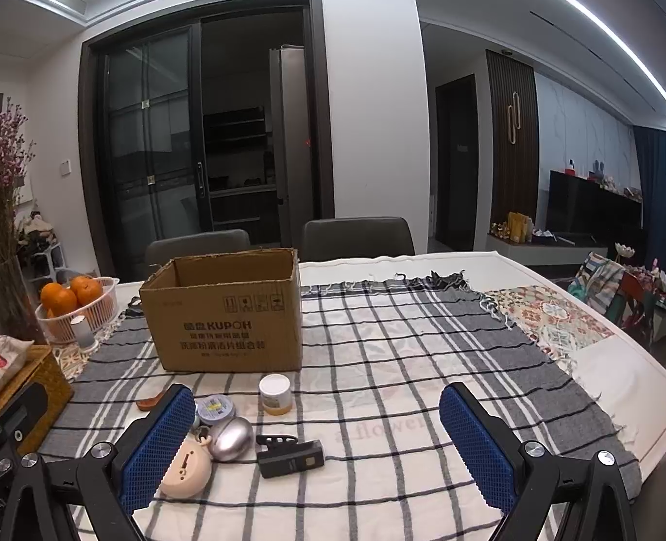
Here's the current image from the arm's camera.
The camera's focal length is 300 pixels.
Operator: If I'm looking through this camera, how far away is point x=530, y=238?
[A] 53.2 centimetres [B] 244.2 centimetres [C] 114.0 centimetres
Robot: B
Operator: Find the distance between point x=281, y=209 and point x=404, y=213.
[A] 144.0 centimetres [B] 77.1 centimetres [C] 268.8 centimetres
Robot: B
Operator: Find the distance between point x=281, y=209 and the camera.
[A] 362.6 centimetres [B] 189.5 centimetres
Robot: B
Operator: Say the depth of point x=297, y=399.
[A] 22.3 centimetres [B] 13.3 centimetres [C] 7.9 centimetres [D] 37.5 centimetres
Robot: D
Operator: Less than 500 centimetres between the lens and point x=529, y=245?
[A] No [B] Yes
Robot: B
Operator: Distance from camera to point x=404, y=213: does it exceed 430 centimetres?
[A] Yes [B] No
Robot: B
